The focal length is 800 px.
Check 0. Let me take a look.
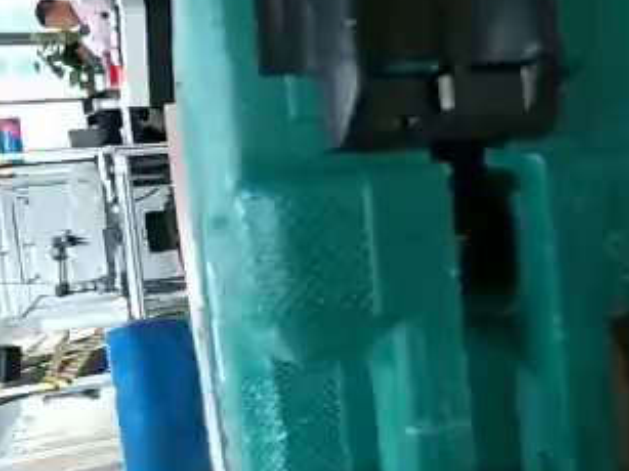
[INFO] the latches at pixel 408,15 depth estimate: 134 millimeters.
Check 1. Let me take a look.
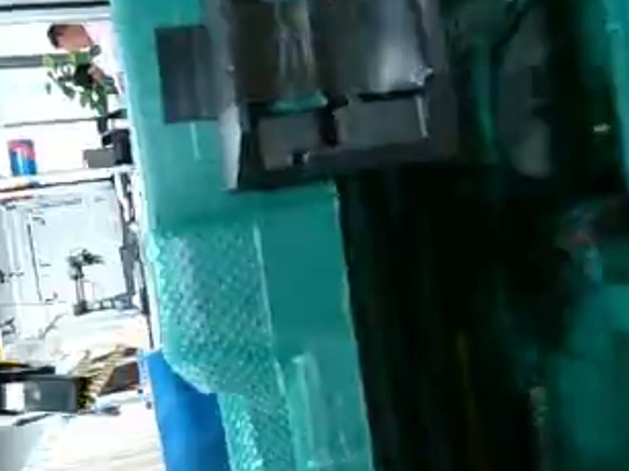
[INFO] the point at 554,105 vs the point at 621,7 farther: The point at 554,105.
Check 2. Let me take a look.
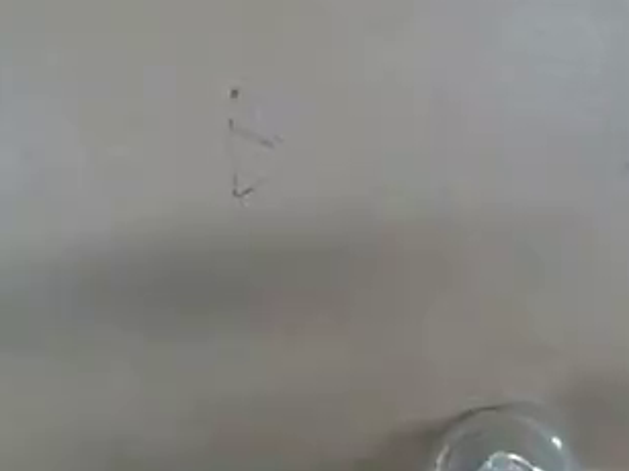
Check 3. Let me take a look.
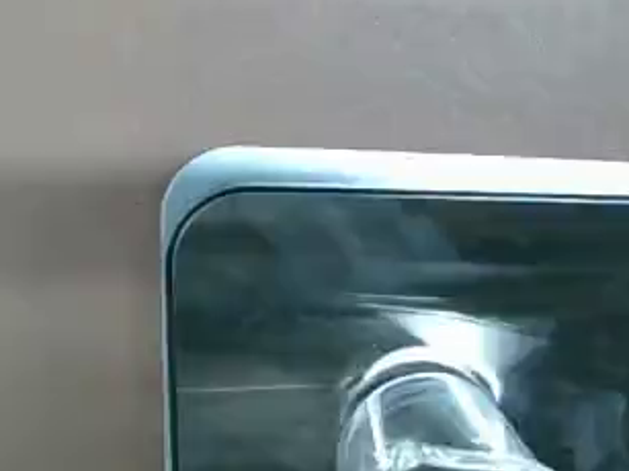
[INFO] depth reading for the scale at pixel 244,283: 203 millimeters.
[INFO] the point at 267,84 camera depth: 221 millimeters.
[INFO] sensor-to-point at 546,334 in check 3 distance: 198 millimeters.
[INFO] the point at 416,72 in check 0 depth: 135 millimeters.
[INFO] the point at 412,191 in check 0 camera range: 132 millimeters.
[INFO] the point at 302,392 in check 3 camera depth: 206 millimeters.
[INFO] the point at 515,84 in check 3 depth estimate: 217 millimeters.
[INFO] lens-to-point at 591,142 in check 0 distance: 146 millimeters.
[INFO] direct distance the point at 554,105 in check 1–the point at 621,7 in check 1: 37 millimeters.
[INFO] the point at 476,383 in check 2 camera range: 231 millimeters.
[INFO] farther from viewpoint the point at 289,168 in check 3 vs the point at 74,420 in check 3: The point at 74,420 in check 3.
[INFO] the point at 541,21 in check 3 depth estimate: 214 millimeters.
